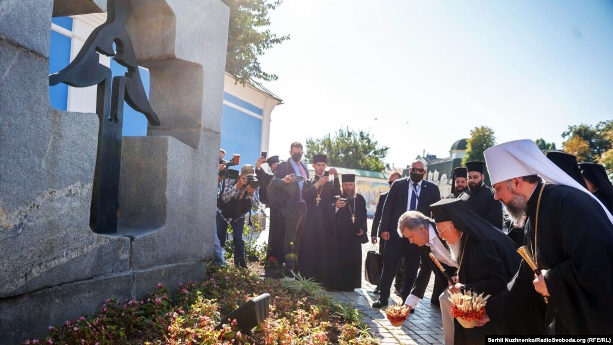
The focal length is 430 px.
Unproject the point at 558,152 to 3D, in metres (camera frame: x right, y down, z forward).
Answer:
(1.81, -0.14, 3.12)

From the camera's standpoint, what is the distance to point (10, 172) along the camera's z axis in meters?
2.89

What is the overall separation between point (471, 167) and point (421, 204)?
125 cm

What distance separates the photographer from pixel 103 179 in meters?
4.00

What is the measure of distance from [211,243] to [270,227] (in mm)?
3499

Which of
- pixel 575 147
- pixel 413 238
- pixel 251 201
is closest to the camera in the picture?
pixel 413 238

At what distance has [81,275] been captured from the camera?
3.44 m

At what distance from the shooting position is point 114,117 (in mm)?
4137

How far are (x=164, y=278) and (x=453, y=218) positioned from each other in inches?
112

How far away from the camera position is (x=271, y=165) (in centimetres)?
925

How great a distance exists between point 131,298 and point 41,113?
1773 millimetres

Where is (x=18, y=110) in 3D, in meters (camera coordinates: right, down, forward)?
(-1.96, -0.42, 2.95)

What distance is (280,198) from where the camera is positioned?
8195 millimetres

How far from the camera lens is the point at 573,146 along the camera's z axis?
37.7 meters

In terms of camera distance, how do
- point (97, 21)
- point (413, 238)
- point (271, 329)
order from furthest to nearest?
1. point (97, 21)
2. point (413, 238)
3. point (271, 329)

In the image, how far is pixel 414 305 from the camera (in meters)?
4.57

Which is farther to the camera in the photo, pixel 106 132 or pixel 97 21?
pixel 97 21

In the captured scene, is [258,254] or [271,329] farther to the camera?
[258,254]

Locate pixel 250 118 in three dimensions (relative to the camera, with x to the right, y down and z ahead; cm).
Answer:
(-244, -234, 1883)

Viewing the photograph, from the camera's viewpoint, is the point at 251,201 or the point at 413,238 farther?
the point at 251,201

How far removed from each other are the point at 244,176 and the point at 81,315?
3777 mm

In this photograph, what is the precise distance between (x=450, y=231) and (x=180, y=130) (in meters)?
3.13

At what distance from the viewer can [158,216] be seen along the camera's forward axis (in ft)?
14.8
